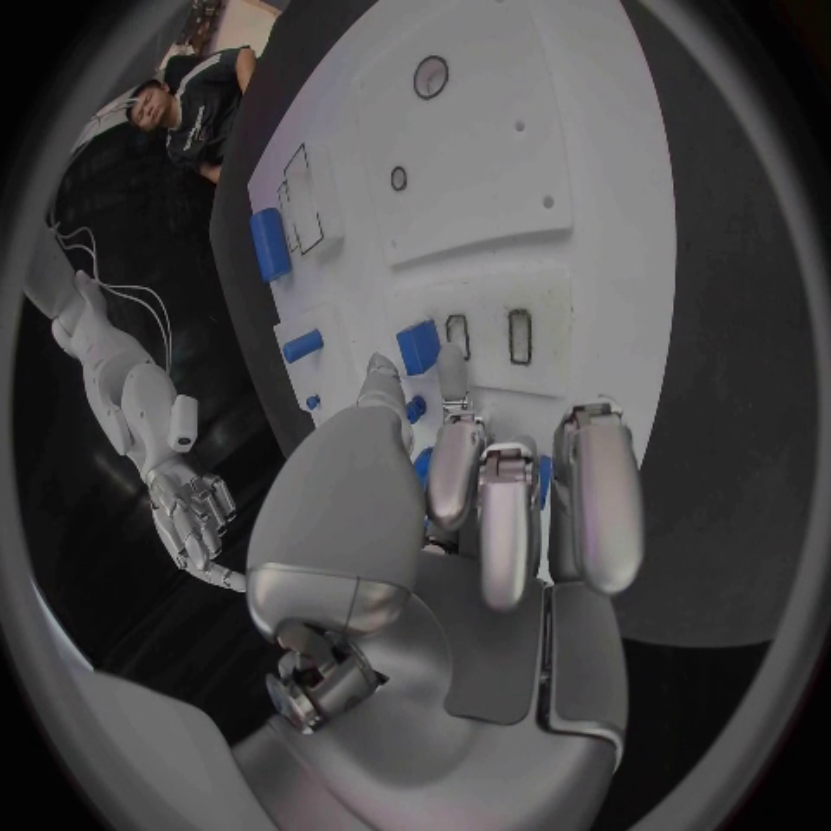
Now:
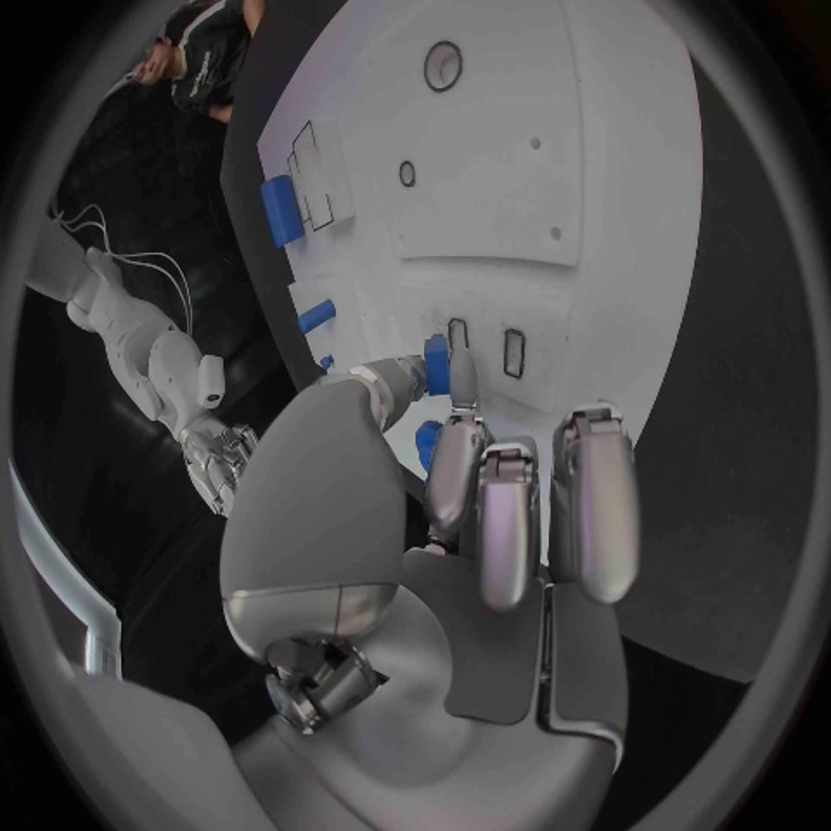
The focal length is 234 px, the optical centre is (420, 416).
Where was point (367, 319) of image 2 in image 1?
[356, 346]
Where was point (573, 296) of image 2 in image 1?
[572, 263]
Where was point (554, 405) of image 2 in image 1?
[566, 388]
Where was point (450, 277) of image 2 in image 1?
[445, 276]
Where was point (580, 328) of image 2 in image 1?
[583, 294]
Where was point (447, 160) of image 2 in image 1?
[438, 157]
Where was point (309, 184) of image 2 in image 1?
[299, 208]
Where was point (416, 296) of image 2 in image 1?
[410, 302]
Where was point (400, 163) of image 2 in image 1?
[392, 169]
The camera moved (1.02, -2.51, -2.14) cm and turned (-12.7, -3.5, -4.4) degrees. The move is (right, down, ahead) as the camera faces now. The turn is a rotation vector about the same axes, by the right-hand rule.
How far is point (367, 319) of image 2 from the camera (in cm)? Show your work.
Match in image 1: (356, 346)
Lens distortion: too large to triangulate
Estimated depth: about 21.5 cm
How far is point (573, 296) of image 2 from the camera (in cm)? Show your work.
Match in image 1: (572, 263)
Lens distortion: too large to triangulate
Estimated depth: about 9.2 cm
